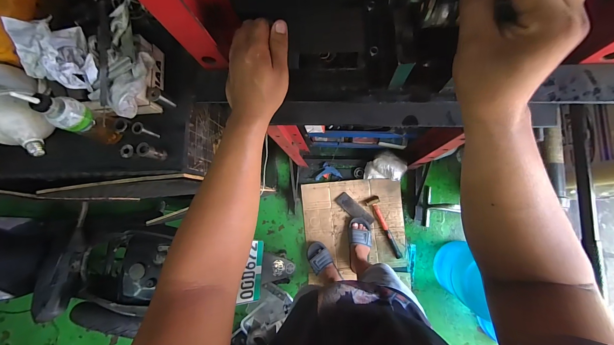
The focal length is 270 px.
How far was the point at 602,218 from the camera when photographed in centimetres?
135.5

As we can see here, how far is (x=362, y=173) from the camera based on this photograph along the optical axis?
1.410 metres

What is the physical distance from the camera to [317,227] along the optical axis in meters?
1.429

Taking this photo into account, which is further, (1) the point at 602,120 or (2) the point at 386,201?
(2) the point at 386,201

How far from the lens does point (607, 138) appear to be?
62.8 centimetres

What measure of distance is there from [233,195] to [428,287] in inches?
51.91

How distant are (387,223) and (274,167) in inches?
25.89

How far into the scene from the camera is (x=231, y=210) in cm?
34.1

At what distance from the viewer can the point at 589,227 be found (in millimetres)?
484

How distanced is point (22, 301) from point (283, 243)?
5.304 feet

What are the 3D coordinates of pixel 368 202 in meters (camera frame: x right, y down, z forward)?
(0.317, 0.155, 1.394)

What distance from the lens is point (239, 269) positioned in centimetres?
35.0

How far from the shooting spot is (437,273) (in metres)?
1.290

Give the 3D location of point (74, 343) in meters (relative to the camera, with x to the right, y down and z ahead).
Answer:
(-1.250, 0.919, 1.459)

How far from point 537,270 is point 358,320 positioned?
0.224 m

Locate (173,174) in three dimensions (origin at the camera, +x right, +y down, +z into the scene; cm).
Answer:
(-30.6, 0.5, 62.1)

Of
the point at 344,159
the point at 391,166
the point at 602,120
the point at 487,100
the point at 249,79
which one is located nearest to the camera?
the point at 487,100

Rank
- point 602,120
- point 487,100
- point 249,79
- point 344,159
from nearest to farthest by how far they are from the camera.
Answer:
1. point 487,100
2. point 249,79
3. point 602,120
4. point 344,159

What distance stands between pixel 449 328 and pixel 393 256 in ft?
1.323

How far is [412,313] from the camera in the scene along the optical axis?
555mm

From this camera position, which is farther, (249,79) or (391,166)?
(391,166)

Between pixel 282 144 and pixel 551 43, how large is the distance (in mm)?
815

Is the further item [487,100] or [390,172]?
[390,172]
